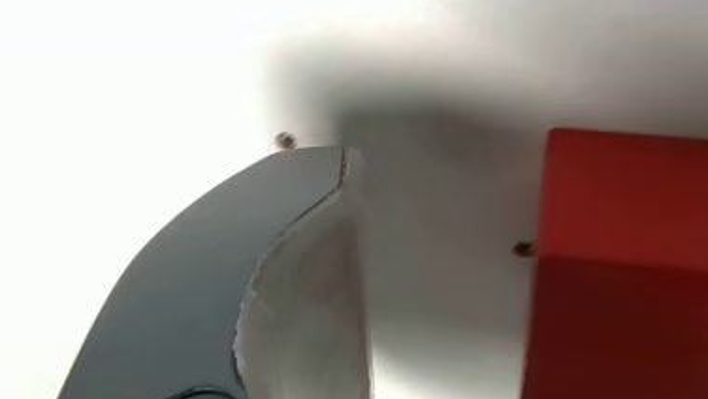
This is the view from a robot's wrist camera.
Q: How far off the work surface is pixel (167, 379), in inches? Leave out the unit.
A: 3.4
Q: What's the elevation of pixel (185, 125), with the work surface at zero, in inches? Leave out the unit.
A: 0.0
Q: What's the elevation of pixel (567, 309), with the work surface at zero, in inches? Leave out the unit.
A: 1.6
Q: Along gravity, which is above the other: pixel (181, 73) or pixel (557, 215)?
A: pixel (557, 215)
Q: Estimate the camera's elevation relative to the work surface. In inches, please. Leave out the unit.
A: 5.2
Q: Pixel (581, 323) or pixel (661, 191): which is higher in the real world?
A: pixel (581, 323)
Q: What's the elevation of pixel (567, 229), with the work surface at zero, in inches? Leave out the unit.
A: 1.3
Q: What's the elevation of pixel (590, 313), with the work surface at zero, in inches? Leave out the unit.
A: 1.6
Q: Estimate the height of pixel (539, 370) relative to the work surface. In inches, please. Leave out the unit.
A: 1.6
